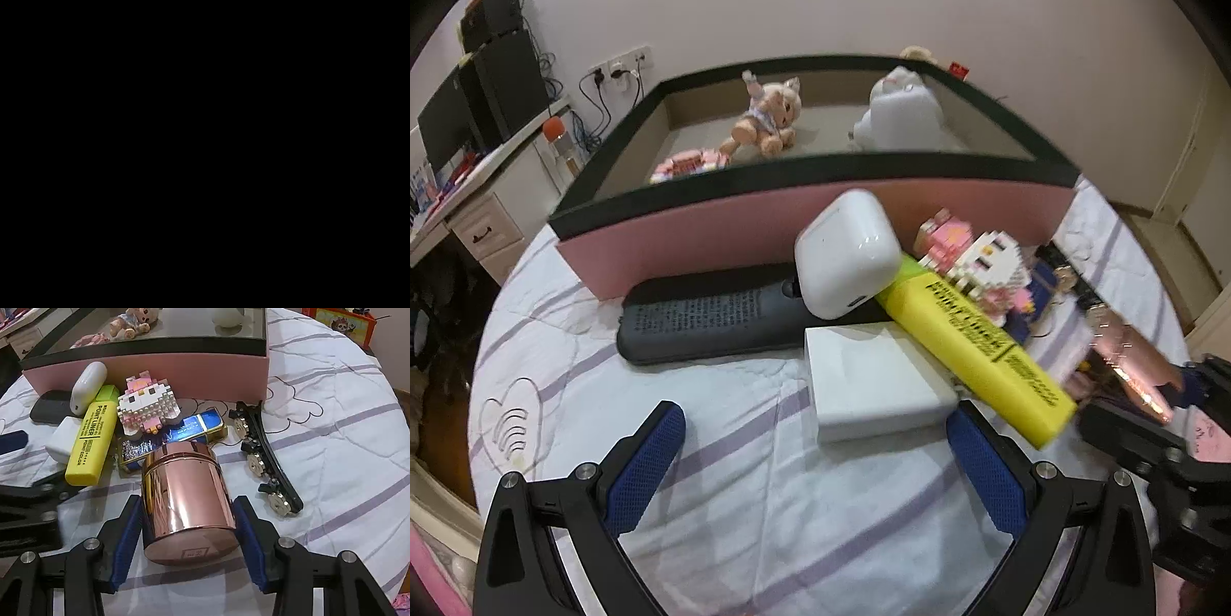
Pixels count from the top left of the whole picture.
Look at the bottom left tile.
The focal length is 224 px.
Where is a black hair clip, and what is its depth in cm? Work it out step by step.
Location: (260, 450)
Endpoints: (248, 466), (275, 455)
Apparent span = √((275 - 248)² + (466 - 455)²) = 29 px
True span ≈ 1.9 cm
Depth = focal length · true span / apparent span = 224 · 1.9 / 29 = 14.7 cm
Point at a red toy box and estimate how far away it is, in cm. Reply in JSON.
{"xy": [336, 320], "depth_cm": 65.9}
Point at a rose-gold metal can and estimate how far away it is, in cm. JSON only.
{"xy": [188, 498], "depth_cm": 9.6}
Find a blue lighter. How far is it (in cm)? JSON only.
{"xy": [199, 425], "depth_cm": 15.7}
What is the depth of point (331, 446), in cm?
14.1
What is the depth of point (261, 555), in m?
0.07
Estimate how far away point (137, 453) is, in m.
0.15
